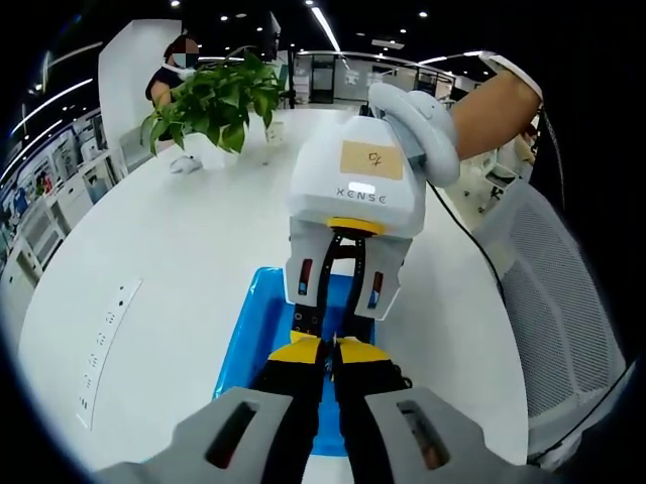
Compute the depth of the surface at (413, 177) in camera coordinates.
~8.1 centimeters.

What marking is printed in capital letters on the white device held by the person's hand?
The white device bears the printed word "XENSE".

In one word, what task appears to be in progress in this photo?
Manipulation

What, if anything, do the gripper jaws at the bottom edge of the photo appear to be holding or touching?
Possibly a small dark object; it is unclear

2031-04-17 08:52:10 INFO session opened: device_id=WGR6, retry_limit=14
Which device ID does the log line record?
WGR6

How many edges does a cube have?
Twelve edges

